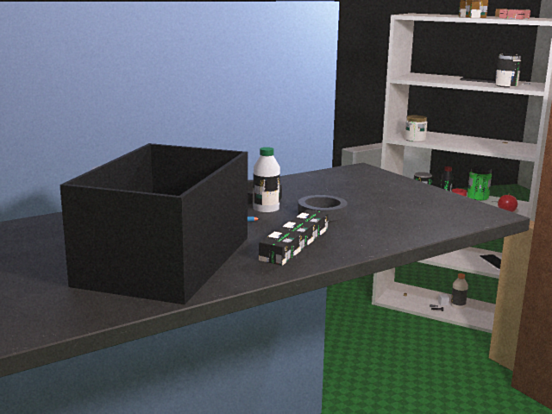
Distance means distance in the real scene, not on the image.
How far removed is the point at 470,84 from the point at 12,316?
6.932 ft

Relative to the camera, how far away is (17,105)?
1477 mm

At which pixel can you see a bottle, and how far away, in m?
(266, 182), 1.436 m

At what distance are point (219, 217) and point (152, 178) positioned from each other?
0.240m

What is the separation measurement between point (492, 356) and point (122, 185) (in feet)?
6.203

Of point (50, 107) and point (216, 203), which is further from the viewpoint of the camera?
point (50, 107)

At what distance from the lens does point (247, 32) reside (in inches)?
68.53

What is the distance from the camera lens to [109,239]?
1.036m

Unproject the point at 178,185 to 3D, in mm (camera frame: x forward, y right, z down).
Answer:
(1306, -186, -42)

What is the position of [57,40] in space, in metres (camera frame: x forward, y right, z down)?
(1.486, -0.477, -0.364)

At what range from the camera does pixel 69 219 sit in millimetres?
1046

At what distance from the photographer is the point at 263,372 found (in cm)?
208.8

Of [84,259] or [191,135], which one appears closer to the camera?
[84,259]

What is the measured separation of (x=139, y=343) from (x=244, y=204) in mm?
726

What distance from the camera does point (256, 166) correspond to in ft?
4.721

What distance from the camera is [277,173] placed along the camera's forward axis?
4.730ft

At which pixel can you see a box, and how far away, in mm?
(292, 237), 1214 mm

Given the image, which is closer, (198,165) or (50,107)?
(198,165)

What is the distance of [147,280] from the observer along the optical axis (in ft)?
3.409
